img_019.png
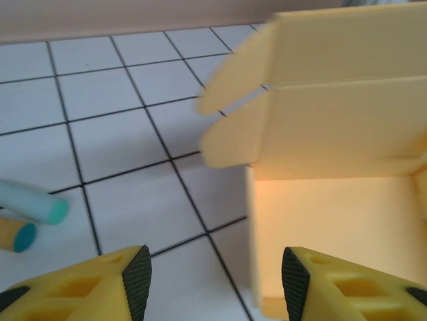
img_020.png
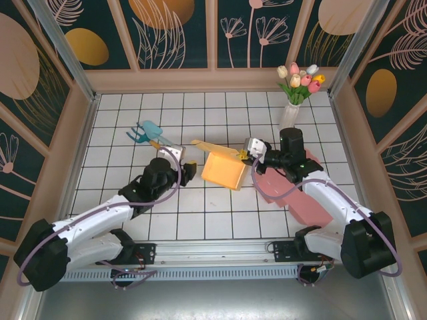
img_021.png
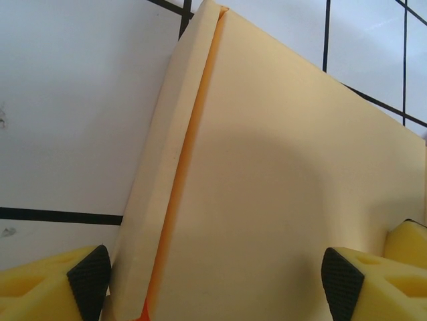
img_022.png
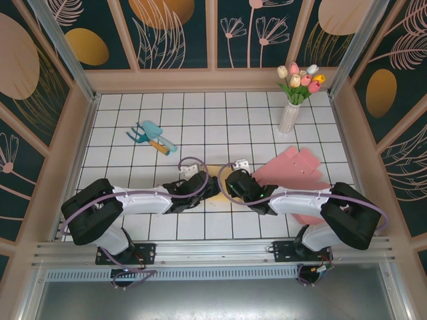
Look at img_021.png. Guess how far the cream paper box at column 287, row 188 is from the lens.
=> 0.097 metres
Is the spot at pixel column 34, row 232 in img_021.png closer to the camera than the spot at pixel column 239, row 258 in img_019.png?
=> yes
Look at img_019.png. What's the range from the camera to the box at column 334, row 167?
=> 0.213 metres
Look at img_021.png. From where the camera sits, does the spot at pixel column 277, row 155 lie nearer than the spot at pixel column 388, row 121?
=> yes
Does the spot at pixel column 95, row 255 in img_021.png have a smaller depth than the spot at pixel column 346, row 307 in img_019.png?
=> no
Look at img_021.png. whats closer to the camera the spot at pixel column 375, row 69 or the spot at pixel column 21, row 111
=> the spot at pixel column 21, row 111
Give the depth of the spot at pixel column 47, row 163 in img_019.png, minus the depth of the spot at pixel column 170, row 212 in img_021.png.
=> 0.211 metres
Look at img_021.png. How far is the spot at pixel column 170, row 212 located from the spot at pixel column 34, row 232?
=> 0.055 metres
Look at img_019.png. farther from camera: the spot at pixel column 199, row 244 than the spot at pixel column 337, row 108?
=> yes
